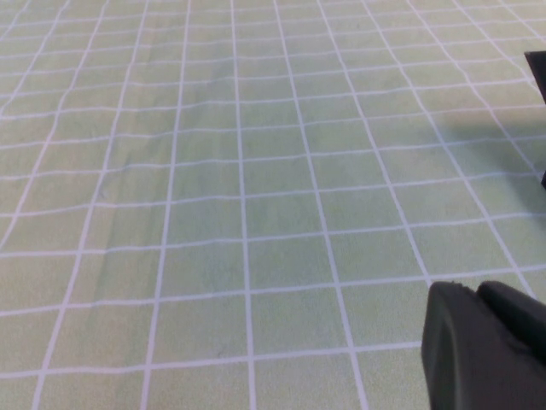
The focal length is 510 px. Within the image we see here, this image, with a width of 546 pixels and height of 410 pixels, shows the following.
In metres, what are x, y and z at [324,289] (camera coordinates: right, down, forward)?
(0.030, 0.042, 0.279)

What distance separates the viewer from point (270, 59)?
1.576ft

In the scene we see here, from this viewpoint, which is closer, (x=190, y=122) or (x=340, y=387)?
(x=340, y=387)

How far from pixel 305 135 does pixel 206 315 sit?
17.4 cm

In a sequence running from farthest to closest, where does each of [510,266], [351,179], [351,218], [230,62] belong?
[230,62] → [351,179] → [351,218] → [510,266]

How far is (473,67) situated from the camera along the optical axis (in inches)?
17.94

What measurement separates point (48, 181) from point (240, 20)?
0.951 ft

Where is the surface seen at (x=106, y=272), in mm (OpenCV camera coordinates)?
(-93, 34, 294)

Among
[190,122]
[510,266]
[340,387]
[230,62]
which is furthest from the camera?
[230,62]

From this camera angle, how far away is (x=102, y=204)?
338 millimetres

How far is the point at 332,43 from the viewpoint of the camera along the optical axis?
50.0 cm

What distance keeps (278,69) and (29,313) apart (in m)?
0.296

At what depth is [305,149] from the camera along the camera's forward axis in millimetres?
376

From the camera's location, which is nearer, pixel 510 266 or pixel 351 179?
pixel 510 266

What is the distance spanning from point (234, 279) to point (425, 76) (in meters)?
0.269

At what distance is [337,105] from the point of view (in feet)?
1.367

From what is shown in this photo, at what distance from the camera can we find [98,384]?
24.2cm

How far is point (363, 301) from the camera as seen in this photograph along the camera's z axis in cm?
27.2

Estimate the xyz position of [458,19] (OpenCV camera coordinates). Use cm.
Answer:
(19.3, -19.7, 53.2)

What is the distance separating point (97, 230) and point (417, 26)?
1.249ft

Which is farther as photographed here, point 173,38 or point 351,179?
point 173,38

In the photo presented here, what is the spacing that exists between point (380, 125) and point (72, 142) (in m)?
0.234

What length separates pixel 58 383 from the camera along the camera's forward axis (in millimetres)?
243
